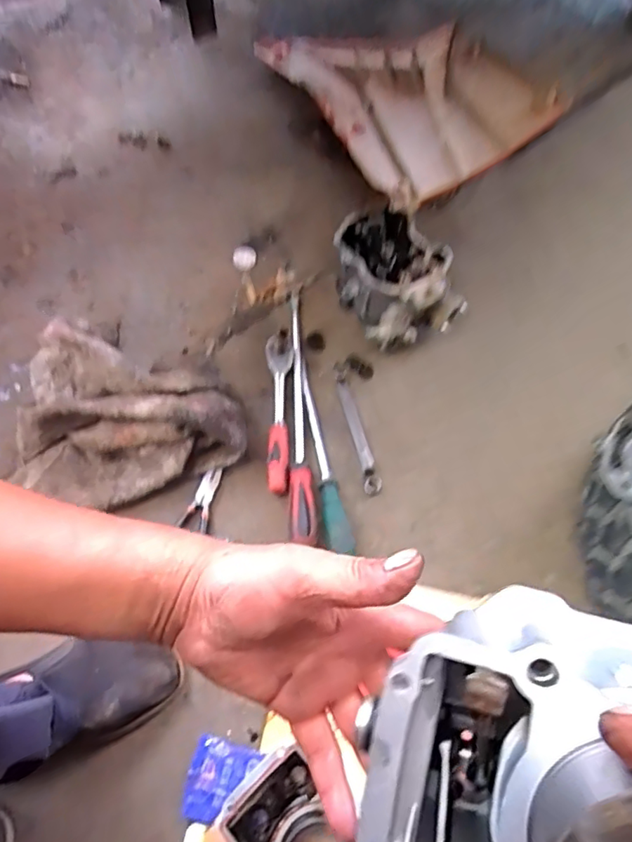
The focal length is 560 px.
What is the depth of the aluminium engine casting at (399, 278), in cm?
83.6
